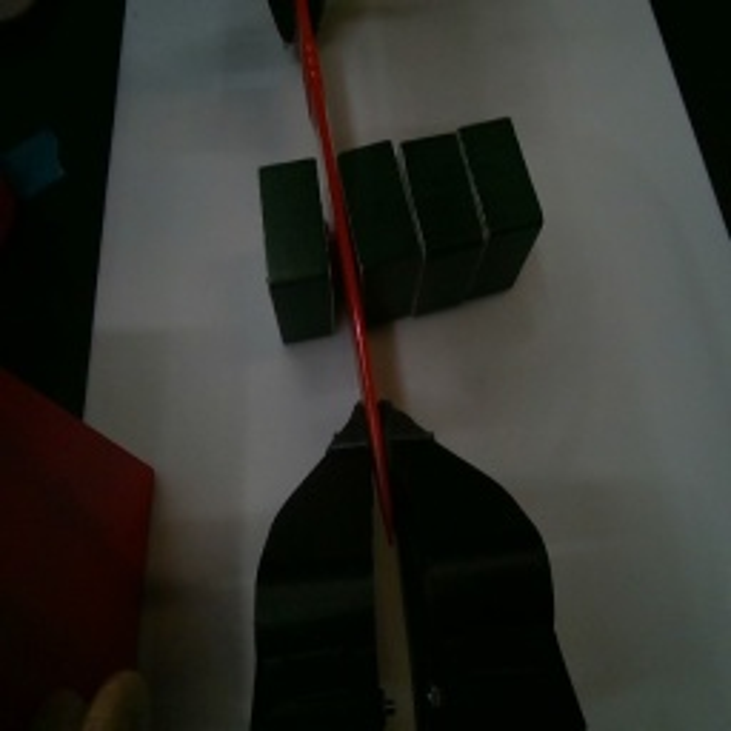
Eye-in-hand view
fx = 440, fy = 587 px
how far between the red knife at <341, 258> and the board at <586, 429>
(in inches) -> 3.7
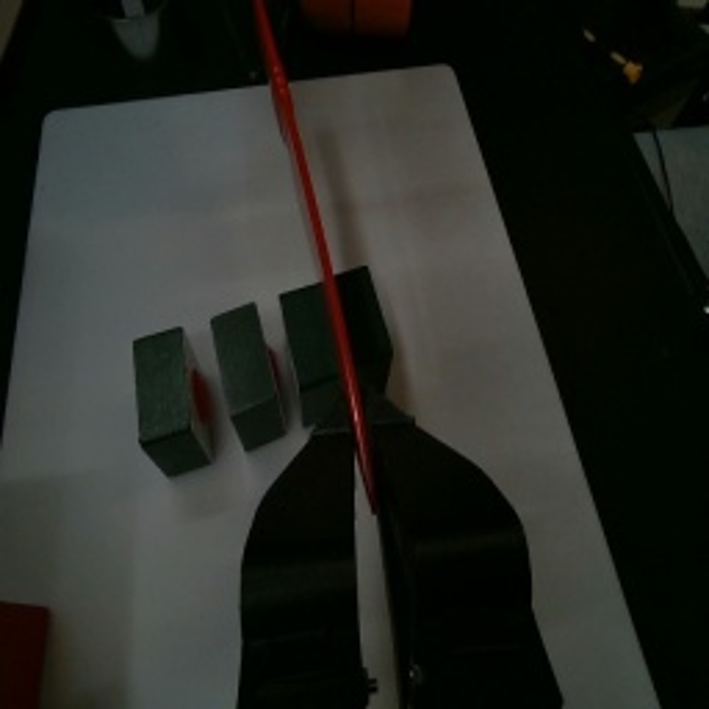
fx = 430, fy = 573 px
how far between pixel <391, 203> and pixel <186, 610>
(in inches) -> 6.9
